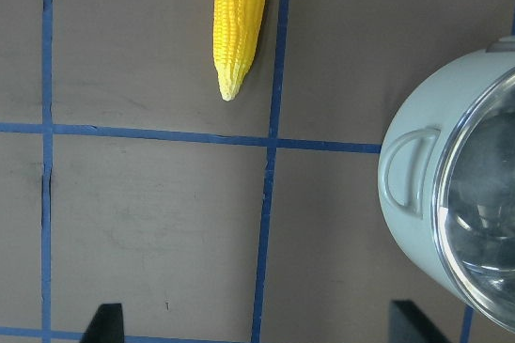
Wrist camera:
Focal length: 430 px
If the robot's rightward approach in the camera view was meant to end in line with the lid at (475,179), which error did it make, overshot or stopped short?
stopped short
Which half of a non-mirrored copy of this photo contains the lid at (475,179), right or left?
right
